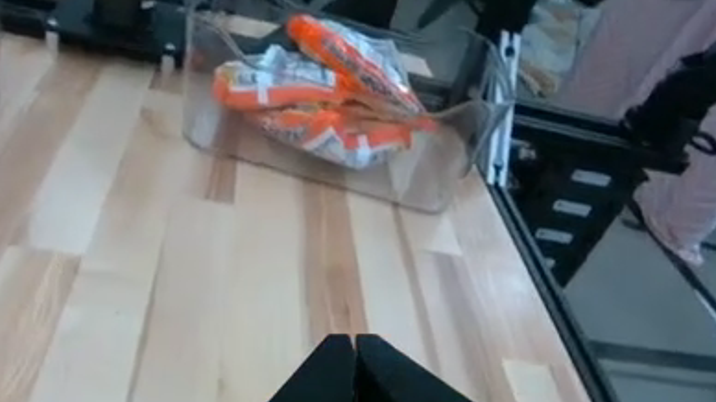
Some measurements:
**How far into the scene is the spot at pixel (639, 13), counting from the camera?
a: 52 centimeters
b: 292 centimeters
c: 164 centimeters
d: 92 centimeters**
b

**nearer the camera? the spot at pixel (676, 343) or the spot at pixel (120, 96)
a: the spot at pixel (120, 96)
b: the spot at pixel (676, 343)**
a

**Estimate the distance between the camera and the spot at pixel (190, 216).
a: 41 centimeters
b: 160 centimeters
c: 81 centimeters
d: 21 centimeters**
a

**the depth at the spot at pixel (268, 340)?
a: 33 centimeters
b: 58 centimeters
c: 19 centimeters
d: 101 centimeters**
a

